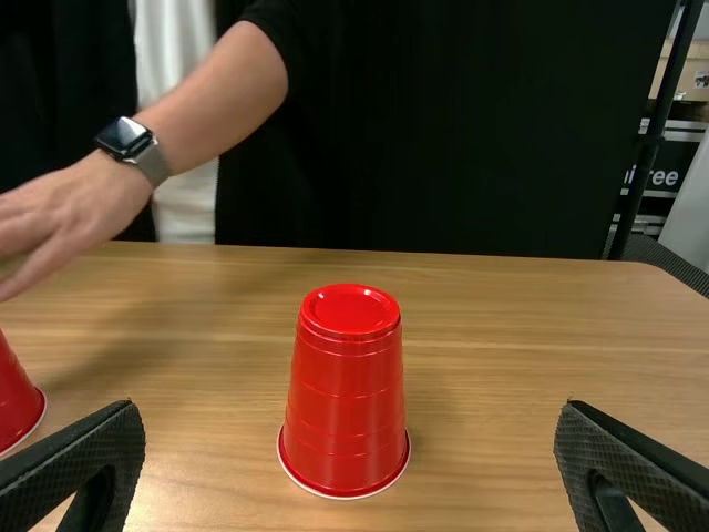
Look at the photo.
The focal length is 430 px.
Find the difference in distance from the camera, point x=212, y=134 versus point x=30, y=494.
359 millimetres.
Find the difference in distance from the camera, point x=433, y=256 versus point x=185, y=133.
229 millimetres.
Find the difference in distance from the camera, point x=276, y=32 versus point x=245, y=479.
185 millimetres.
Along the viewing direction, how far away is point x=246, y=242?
678 millimetres.
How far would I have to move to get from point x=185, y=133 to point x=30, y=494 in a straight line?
387 millimetres.
